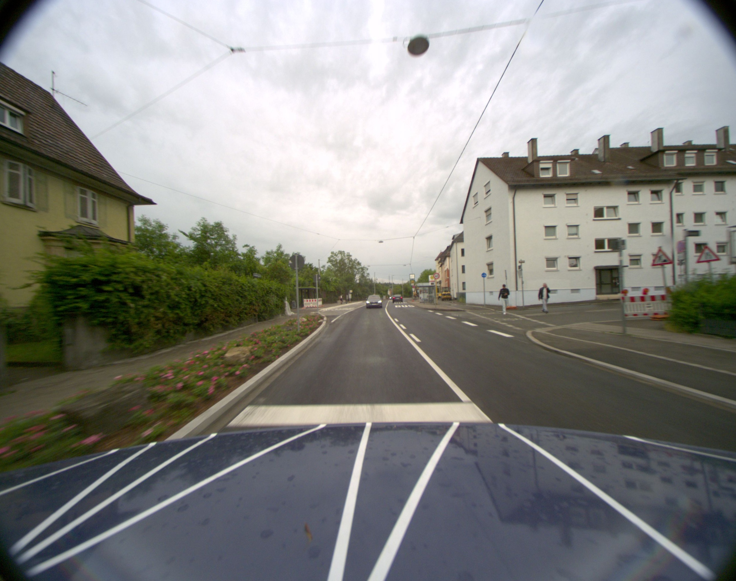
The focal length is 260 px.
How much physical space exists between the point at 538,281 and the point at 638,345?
52.4ft

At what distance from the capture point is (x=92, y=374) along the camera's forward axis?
5.94 meters

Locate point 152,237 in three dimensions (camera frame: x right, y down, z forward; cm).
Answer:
(-1477, -378, 1764)

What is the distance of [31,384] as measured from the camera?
5.40 meters

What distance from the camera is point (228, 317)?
11141 mm

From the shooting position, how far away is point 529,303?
69.6 feet

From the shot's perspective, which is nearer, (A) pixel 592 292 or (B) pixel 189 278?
(B) pixel 189 278

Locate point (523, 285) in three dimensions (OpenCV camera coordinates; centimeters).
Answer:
(1262, -66, 2123)

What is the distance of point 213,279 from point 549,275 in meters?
23.7

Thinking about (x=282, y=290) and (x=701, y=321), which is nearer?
(x=701, y=321)

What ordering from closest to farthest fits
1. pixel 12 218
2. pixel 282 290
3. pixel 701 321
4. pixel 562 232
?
pixel 701 321 < pixel 12 218 < pixel 282 290 < pixel 562 232

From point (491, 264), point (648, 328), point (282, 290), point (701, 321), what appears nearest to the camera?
point (701, 321)

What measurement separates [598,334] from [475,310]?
11388 mm

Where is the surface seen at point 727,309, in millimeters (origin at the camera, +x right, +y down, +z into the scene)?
(9603, 417, 6927)

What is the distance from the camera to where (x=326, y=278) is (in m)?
50.8

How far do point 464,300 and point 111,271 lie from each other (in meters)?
33.3

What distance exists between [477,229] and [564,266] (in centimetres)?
899

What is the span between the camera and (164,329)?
7.58 meters

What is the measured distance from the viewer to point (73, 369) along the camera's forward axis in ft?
18.9

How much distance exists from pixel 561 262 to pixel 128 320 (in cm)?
2640

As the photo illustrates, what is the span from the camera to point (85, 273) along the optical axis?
237 inches

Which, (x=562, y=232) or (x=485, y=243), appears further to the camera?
(x=485, y=243)

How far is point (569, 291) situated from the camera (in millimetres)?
21209
